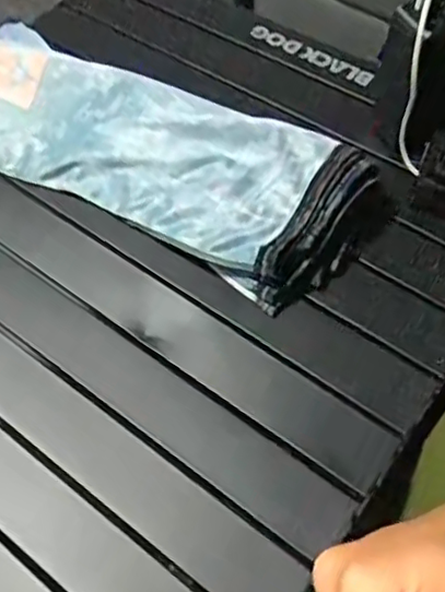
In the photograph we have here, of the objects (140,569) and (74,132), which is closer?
(140,569)

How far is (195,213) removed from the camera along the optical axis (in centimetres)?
56.5

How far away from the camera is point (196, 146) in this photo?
0.598m

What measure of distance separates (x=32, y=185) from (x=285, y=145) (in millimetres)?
242

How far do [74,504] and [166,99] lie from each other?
14.85 inches

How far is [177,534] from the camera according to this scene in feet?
1.495

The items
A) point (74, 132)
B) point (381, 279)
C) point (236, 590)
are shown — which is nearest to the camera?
point (236, 590)

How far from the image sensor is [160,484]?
472 mm

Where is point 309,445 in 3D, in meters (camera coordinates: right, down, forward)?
(0.065, 0.112, 0.492)

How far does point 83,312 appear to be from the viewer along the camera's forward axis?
0.554m

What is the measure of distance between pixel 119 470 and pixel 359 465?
0.175m

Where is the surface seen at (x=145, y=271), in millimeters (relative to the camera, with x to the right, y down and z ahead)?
(-67, -22, 570)

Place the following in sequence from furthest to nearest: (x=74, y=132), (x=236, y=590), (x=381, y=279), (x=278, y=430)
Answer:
(x=74, y=132)
(x=381, y=279)
(x=278, y=430)
(x=236, y=590)

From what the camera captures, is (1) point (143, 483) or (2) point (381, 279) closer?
(1) point (143, 483)

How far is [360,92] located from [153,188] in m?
0.246

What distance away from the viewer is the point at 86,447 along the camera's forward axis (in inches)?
19.10

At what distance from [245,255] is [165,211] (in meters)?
0.085

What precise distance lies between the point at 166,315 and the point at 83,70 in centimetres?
28.4

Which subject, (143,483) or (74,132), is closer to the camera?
(143,483)

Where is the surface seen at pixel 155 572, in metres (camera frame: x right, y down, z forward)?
(-0.045, 0.187, 0.438)

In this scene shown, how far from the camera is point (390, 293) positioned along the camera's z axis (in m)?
0.557

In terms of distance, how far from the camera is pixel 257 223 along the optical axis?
21.74 inches

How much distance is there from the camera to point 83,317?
1.811ft
